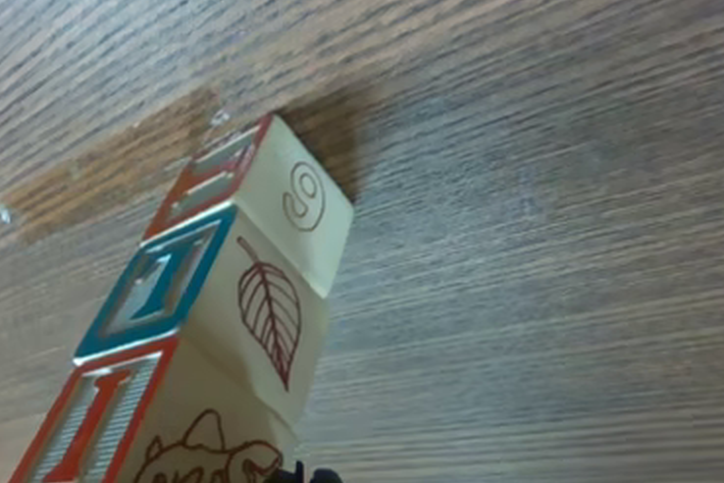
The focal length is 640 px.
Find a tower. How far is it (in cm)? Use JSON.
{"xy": [197, 370], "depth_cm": 9.7}
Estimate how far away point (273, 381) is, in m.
0.109
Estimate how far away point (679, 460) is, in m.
0.190
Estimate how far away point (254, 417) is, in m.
0.103
